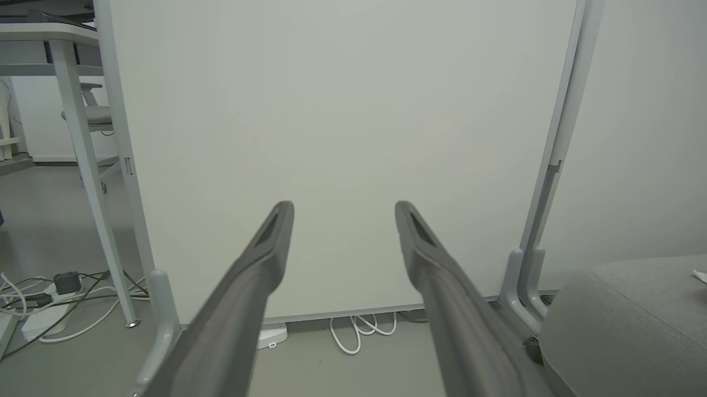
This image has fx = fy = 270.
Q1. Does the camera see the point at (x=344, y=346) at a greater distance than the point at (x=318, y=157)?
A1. Yes

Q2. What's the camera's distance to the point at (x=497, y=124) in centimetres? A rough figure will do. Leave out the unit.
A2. 64

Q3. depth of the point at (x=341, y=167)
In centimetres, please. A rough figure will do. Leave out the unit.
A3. 62

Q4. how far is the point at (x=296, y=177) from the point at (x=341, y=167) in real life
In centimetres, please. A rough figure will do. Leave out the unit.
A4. 10

